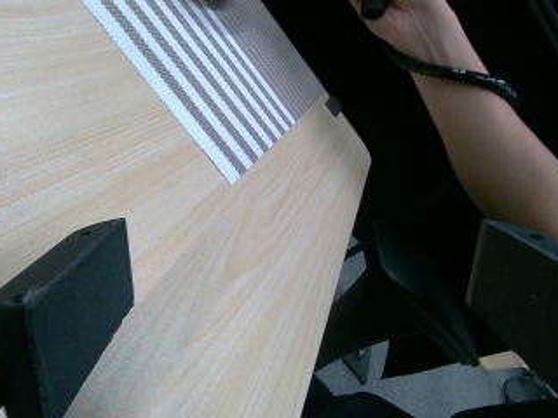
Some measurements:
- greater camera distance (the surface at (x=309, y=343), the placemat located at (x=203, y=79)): the placemat located at (x=203, y=79)
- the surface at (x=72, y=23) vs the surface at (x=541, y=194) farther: the surface at (x=541, y=194)
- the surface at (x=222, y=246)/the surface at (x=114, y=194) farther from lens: the surface at (x=222, y=246)
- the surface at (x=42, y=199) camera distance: 13.1 centimeters
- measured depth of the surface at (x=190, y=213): 18.6 centimeters
